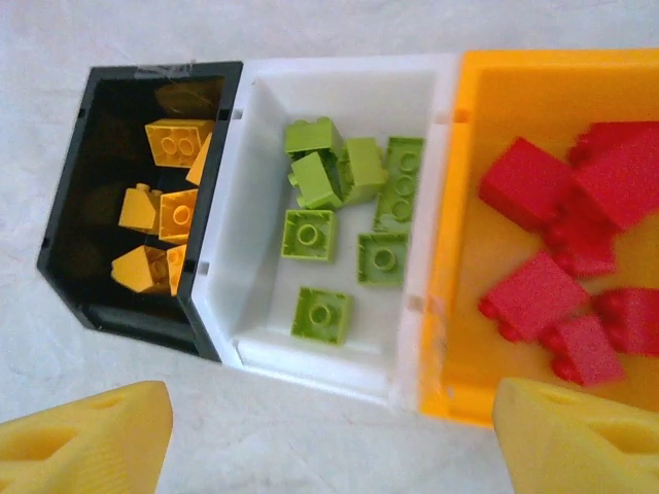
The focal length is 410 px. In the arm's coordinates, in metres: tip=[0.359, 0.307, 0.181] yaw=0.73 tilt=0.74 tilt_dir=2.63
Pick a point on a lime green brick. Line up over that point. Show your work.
Lime green brick: at (310, 231)
Where the gripper would land: (392, 371)
Error right in the picture ≈ -0.056 m
Error up in the picture ≈ 0.085 m
Picture right, in the arm's axes = (cos(yaw), sin(yaw)) = (cos(0.73), sin(0.73)) = (0.745, 0.667)
Picture up, in the arm's axes = (-sin(yaw), cos(yaw)) = (-0.667, 0.745)
Move = error right · picture right + error up · picture up = -0.056 · (0.745, 0.667) + 0.085 · (-0.667, 0.745) = (-0.098, 0.026) m
Goal = tip + move = (0.359, 0.307) + (-0.098, 0.026) = (0.261, 0.333) m
Length of the move = √((-0.098)² + 0.026²) = 0.101 m
Lined up before the move (within 0.02 m)? 0.101 ≥ 0.02, so no
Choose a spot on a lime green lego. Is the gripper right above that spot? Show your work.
Lime green lego: at (323, 313)
Where the gripper would land: (392, 371)
Error right in the picture ≈ -0.047 m
Error up in the picture ≈ 0.031 m
Picture right, in the arm's axes = (cos(yaw), sin(yaw)) = (cos(0.73), sin(0.73)) = (0.745, 0.667)
Picture up, in the arm's axes = (-sin(yaw), cos(yaw)) = (-0.667, 0.745)
Move = error right · picture right + error up · picture up = -0.047 · (0.745, 0.667) + 0.031 · (-0.667, 0.745) = (-0.056, -0.008) m
Goal = tip + move = (0.359, 0.307) + (-0.056, -0.008) = (0.303, 0.299) m
Length of the move = √((-0.056)² + (-0.008)²) = 0.057 m
Lined up (within 0.02 m)? 0.057 ≥ 0.02, so no
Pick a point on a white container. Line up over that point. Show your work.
White container: at (378, 97)
Where the gripper would land: (392, 371)
Error right in the picture ≈ -0.001 m
Error up in the picture ≈ 0.146 m
Picture right, in the arm's axes = (cos(yaw), sin(yaw)) = (cos(0.73), sin(0.73)) = (0.745, 0.667)
Picture up, in the arm's axes = (-sin(yaw), cos(yaw)) = (-0.667, 0.745)
Move = error right · picture right + error up · picture up = -0.001 · (0.745, 0.667) + 0.146 · (-0.667, 0.745) = (-0.098, 0.108) m
Goal = tip + move = (0.359, 0.307) + (-0.098, 0.108) = (0.261, 0.415) m
Length of the move = √((-0.098)² + 0.108²) = 0.146 m
Lined up before the move (within 0.02 m)? 0.146 ≥ 0.02, so no
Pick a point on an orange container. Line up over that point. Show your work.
Orange container: at (543, 97)
Where the gripper would land: (392, 371)
Error right in the picture ≈ 0.079 m
Error up in the picture ≈ 0.128 m
Picture right, in the arm's axes = (cos(yaw), sin(yaw)) = (cos(0.73), sin(0.73)) = (0.745, 0.667)
Picture up, in the arm's axes = (-sin(yaw), cos(yaw)) = (-0.667, 0.745)
Move = error right · picture right + error up · picture up = 0.079 · (0.745, 0.667) + 0.128 · (-0.667, 0.745) = (-0.027, 0.148) m
Goal = tip + move = (0.359, 0.307) + (-0.027, 0.148) = (0.332, 0.455) m
Length of the move = √((-0.027)² + 0.148²) = 0.150 m
Lined up before the move (within 0.02 m)? 0.150 ≥ 0.02, so no
